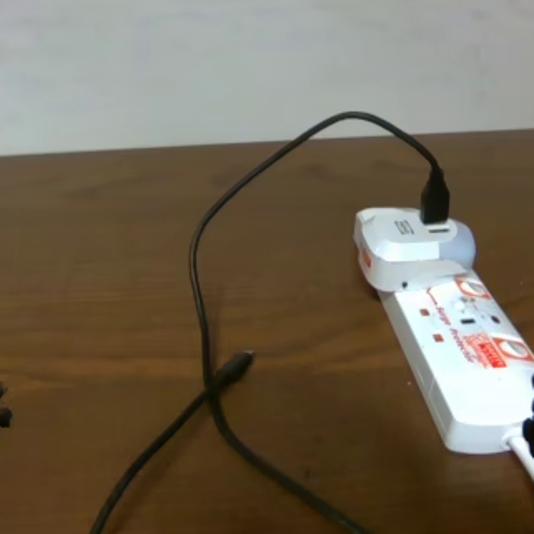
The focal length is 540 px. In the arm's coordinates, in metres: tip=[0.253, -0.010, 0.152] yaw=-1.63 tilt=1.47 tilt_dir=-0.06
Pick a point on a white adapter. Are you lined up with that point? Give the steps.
White adapter: at (410, 243)
Spot straight below the gripper: below the image
Error right in the image ≈ 0.092 m
Error up in the image ≈ 0.223 m
Image right, in the arm's axes = (cos(yaw), sin(yaw)) = (cos(-1.63), sin(-1.63)) = (-0.059, -0.998)
Image up, in the arm's axes = (-sin(yaw), cos(yaw)) = (0.998, -0.059)
Move = error right × image right + error up × image up = 0.092 × (-0.059, -0.998) + 0.223 × (0.998, -0.059) = (0.217, -0.105) m
Goal = tip + move = (0.253, -0.010) + (0.217, -0.105) = (0.470, -0.115) m
Distance to move = √(0.217² + (-0.105)²) = 0.241 m
Lined up (within 0.02 m)? 0.241 ≥ 0.02, so no
